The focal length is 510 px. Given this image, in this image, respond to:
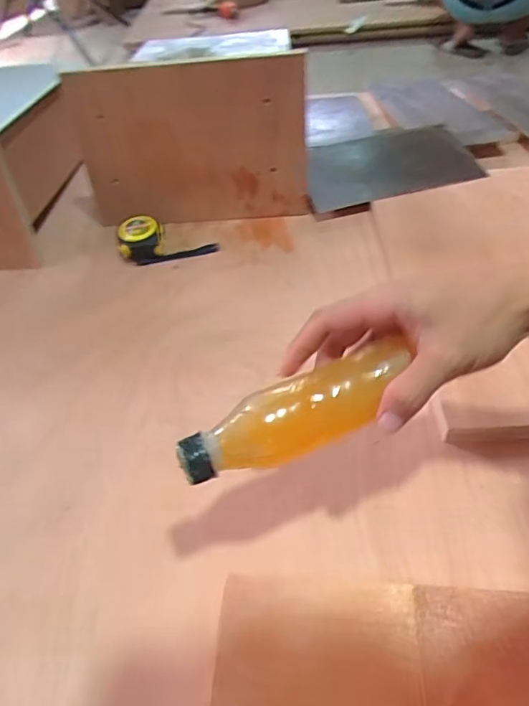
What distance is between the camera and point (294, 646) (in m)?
0.36

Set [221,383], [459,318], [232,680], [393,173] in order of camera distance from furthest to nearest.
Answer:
1. [393,173]
2. [221,383]
3. [232,680]
4. [459,318]

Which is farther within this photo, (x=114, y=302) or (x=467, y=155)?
(x=467, y=155)

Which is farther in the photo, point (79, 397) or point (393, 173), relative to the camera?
point (393, 173)

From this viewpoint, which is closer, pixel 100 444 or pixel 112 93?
pixel 100 444

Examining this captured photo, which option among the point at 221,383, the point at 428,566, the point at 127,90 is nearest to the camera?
the point at 428,566

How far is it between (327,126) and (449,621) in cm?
88.9

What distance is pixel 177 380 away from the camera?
1.870 ft

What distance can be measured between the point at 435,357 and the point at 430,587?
190 mm

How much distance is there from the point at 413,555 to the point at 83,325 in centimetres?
47.7

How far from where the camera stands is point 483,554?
0.41 m

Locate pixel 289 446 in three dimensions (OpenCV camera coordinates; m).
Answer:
(0.016, 0.059, 0.322)

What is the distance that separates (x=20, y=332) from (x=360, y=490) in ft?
1.51

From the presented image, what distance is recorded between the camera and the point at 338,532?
0.43 m

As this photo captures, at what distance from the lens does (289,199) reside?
0.78 metres

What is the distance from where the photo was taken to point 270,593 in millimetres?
389

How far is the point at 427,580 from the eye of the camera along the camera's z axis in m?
0.40

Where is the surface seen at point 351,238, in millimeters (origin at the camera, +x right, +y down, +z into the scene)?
(125, -164, 731)

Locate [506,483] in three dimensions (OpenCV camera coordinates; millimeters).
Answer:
(216, 116, 455)

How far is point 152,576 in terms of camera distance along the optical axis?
42.1 cm

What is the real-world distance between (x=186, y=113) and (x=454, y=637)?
65.1cm

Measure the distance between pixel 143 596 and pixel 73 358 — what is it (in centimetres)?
30.7

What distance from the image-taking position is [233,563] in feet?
1.35
